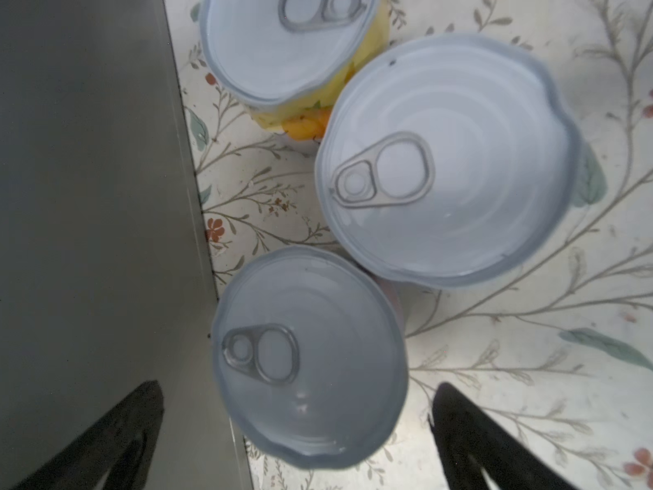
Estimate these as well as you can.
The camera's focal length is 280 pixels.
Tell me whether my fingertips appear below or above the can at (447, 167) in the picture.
below
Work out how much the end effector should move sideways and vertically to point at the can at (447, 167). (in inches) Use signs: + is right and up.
(+1.9, +2.7)
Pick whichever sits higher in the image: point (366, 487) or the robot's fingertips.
the robot's fingertips
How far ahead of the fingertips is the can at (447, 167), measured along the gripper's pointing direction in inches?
1.0
